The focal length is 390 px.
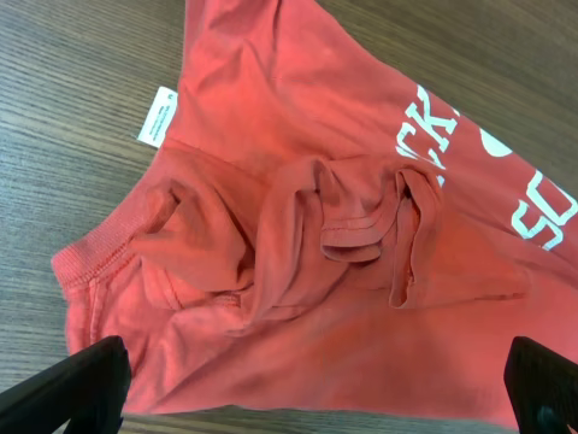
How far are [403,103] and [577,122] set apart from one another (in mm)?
181

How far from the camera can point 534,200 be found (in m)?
0.282

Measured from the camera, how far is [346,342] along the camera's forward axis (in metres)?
0.227

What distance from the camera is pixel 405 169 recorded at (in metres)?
0.229

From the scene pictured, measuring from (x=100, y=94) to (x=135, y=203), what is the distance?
0.060m

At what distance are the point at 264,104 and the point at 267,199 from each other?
0.199 feet

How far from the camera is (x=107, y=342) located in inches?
3.58

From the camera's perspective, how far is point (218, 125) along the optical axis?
0.225 meters

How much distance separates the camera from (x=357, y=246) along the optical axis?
0.725 feet

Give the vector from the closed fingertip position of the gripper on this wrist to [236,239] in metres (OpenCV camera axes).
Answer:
(-0.034, -0.022, 0.113)

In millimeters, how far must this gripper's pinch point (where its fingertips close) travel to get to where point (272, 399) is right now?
140

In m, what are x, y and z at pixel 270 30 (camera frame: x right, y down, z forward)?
(-0.011, -0.112, 0.236)

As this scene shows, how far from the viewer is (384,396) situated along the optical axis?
9.27 inches

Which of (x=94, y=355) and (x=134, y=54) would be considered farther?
(x=134, y=54)

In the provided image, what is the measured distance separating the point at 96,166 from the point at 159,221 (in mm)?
43

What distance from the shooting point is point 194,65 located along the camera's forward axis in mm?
226

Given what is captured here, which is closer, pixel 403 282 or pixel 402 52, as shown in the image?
pixel 403 282

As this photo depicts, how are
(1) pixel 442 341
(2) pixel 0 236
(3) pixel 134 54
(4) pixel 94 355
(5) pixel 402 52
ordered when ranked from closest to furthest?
(4) pixel 94 355
(2) pixel 0 236
(3) pixel 134 54
(1) pixel 442 341
(5) pixel 402 52

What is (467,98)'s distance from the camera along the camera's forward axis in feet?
0.923

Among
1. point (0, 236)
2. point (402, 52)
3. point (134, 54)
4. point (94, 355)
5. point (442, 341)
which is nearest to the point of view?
point (94, 355)

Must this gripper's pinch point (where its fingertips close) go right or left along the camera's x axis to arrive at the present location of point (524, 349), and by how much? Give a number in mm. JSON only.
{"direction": "right", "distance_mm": 46}

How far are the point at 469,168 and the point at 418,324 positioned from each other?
0.117 m

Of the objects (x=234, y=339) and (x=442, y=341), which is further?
(x=442, y=341)

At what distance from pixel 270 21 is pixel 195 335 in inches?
7.25

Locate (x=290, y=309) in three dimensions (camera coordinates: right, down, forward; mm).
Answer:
(1, 50, 214)

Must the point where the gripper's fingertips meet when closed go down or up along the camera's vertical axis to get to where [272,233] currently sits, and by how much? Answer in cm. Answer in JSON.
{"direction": "up", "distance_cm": 2.6}

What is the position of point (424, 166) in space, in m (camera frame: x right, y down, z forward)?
(0.084, -0.031, 0.237)
